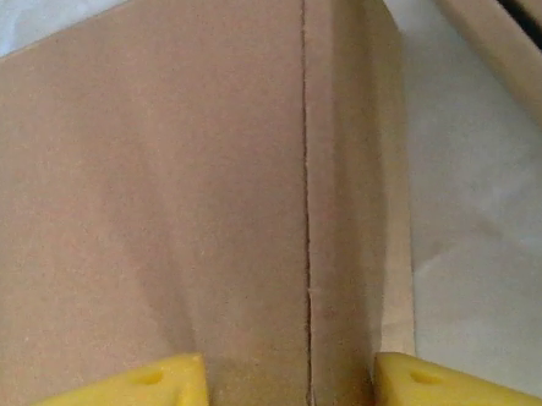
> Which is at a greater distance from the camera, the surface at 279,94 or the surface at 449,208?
The surface at 449,208
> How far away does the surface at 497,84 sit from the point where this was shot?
0.118 m
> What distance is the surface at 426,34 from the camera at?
0.130 m
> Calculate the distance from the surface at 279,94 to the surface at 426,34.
0.059 m
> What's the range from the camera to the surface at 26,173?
0.135 m
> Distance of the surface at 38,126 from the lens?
0.135 m
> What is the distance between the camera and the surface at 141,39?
0.118 m
